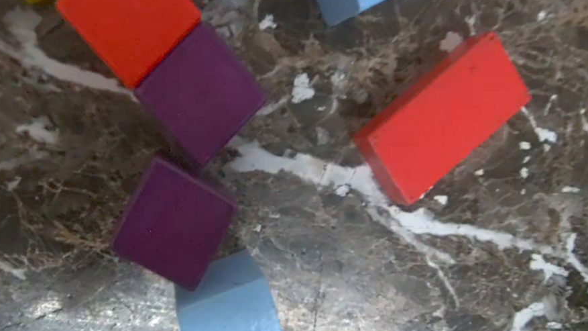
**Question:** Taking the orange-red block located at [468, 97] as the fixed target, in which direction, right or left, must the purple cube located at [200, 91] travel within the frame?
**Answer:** right

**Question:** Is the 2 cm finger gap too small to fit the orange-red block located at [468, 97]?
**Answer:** yes

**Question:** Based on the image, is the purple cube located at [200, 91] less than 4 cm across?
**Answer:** yes

